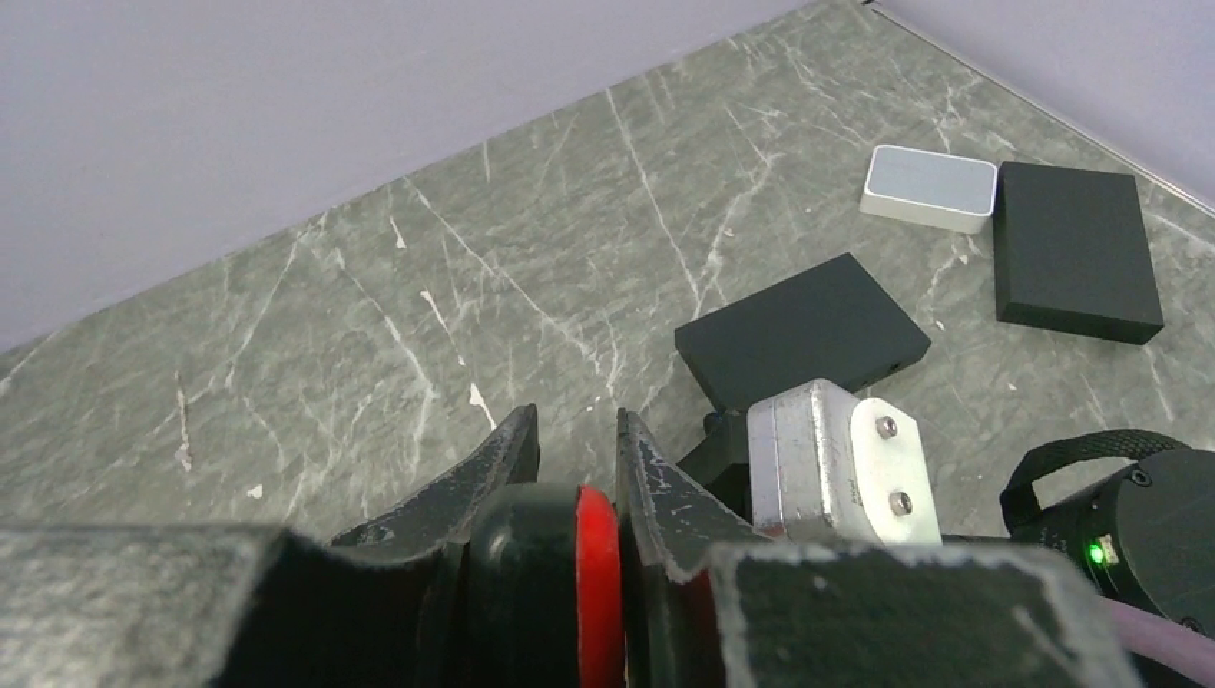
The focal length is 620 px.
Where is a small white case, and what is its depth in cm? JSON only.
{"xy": [930, 187], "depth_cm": 53.1}
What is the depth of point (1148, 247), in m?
0.470
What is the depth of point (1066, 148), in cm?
56.7
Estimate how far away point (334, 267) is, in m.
0.579
